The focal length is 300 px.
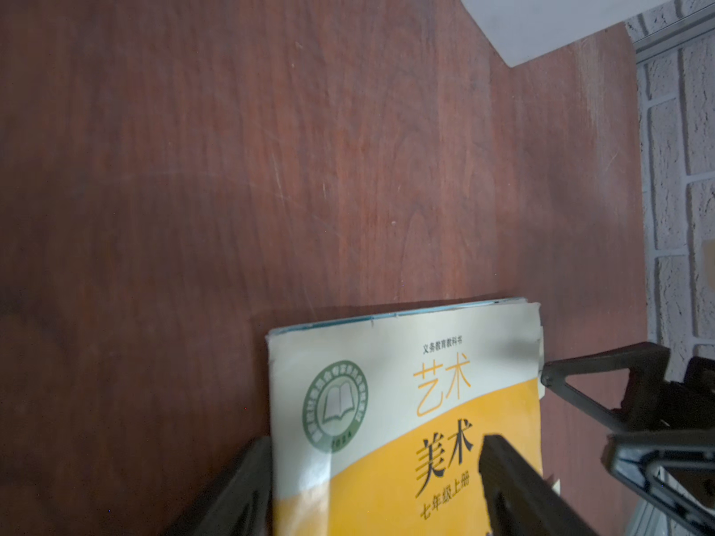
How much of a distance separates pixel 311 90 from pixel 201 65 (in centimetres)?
3.6

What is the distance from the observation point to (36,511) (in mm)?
72

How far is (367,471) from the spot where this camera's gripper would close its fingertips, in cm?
3.5

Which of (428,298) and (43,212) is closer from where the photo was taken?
(43,212)

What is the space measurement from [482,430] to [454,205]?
120 mm

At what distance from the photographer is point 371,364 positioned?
0.396 feet

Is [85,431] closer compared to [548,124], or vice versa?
[85,431]

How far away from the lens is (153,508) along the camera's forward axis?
8.3 cm

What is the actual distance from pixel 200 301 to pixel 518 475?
96 mm

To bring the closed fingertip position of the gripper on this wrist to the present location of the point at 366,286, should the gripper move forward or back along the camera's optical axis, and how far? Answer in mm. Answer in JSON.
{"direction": "forward", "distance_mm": 31}

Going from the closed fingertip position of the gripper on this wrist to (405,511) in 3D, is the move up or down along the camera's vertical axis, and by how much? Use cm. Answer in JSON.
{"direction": "down", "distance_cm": 4.8}

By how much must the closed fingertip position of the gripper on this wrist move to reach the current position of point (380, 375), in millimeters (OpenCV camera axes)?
(2, -10, 29)

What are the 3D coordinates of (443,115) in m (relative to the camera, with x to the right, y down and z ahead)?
(0.048, -0.079, 0.162)

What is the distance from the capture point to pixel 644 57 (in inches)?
19.53

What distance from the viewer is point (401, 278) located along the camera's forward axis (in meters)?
0.137

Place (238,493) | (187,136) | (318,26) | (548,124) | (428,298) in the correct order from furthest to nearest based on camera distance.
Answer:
(548,124) > (428,298) > (318,26) > (187,136) > (238,493)

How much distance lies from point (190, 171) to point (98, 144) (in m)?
0.020

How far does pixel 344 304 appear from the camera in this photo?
0.119 metres

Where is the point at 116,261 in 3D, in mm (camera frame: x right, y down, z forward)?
(-61, -2, 81)

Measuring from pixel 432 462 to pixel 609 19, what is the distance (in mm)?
245

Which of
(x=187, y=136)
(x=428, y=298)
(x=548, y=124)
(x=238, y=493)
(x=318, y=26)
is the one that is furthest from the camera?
(x=548, y=124)

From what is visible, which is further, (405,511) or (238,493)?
(405,511)

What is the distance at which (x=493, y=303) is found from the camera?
0.175 m

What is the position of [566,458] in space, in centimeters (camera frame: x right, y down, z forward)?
(18.8, 16.0, 25.3)

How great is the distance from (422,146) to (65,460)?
0.160 metres

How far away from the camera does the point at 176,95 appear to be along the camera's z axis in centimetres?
9.0

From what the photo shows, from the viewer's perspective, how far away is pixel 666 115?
0.501m
